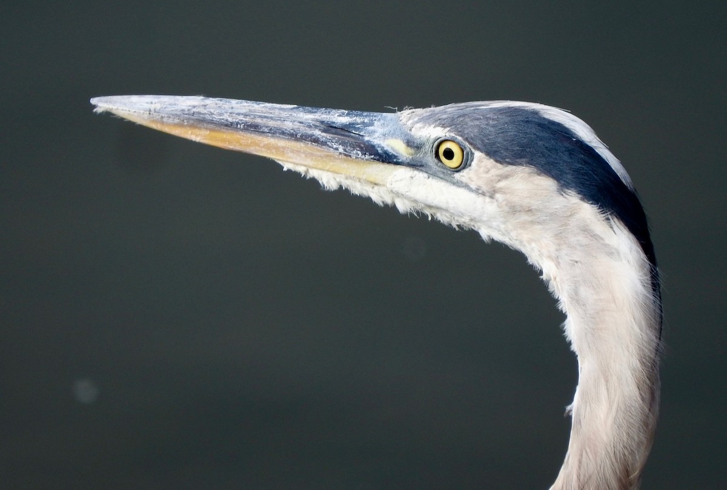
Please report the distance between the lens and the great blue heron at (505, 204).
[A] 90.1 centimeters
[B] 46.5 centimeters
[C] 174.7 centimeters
[B]
